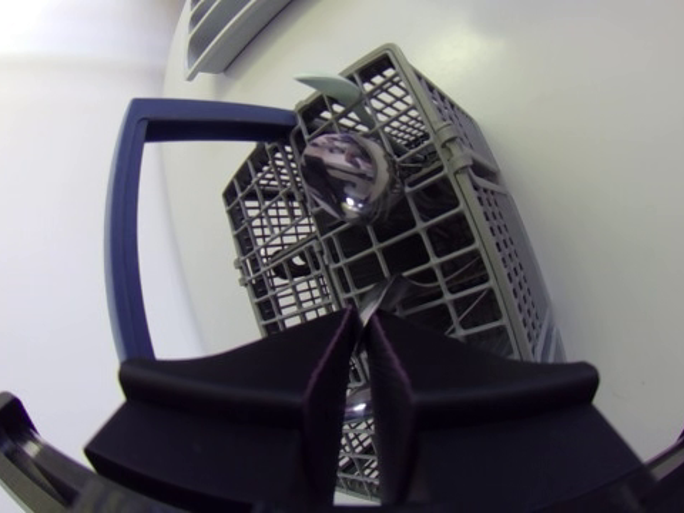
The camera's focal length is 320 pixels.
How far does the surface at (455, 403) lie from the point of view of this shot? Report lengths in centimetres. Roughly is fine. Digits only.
4
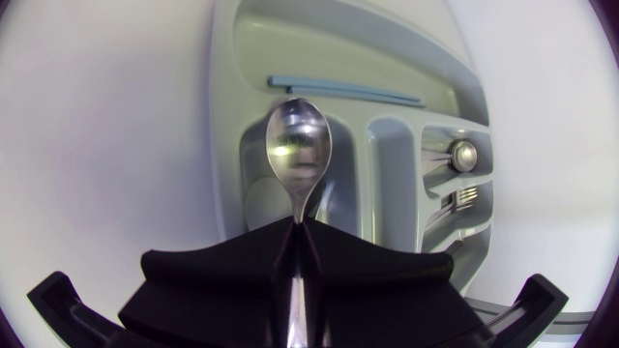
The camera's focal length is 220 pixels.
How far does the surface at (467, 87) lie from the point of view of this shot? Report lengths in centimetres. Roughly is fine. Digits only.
25
